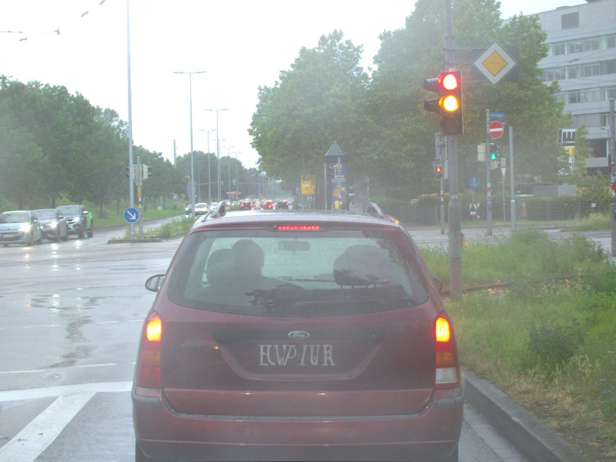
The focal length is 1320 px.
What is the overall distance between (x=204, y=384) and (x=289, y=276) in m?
0.64

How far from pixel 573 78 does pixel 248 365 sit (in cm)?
256

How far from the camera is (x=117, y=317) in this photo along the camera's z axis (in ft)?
20.0

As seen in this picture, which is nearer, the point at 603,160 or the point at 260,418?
the point at 260,418

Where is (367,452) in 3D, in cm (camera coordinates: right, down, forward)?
(27, 100, 601)

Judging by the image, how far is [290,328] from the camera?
6112 millimetres

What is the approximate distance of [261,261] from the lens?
6.12 metres

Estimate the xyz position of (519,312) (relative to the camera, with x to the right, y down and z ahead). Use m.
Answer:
(2.16, 0.83, 13.52)

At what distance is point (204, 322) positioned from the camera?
6.12 metres

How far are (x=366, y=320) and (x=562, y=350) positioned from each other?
3.90 m

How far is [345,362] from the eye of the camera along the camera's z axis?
238 inches

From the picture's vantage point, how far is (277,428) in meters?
6.06

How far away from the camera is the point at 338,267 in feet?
20.3

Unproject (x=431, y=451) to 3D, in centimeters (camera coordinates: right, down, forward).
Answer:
(57, 100, 607)

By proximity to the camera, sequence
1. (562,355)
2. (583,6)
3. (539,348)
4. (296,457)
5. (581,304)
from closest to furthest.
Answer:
(296,457) → (583,6) → (562,355) → (539,348) → (581,304)

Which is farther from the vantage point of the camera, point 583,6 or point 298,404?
point 583,6

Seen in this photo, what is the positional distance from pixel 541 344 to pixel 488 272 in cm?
929

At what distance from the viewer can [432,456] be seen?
6082 millimetres

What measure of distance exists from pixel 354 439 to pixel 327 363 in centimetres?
37

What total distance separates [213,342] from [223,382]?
0.63 ft

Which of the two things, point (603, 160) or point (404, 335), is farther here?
point (603, 160)

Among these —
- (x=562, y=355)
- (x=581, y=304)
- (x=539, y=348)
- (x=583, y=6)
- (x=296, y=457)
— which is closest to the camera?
(x=296, y=457)

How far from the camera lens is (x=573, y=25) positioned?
7163 mm
